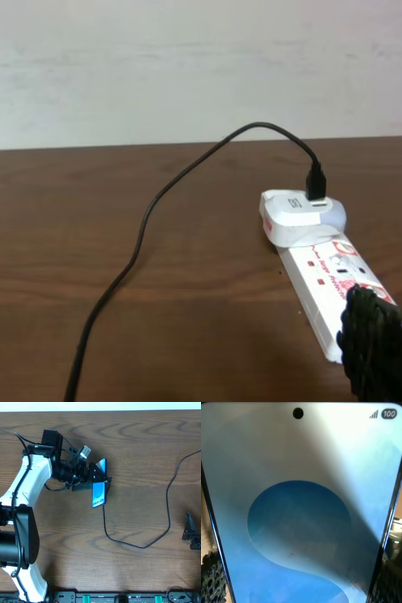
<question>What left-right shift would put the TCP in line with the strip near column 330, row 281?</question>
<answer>I'd say 14.2 cm right.</answer>
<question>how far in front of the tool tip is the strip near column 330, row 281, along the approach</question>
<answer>16.8 cm.</answer>
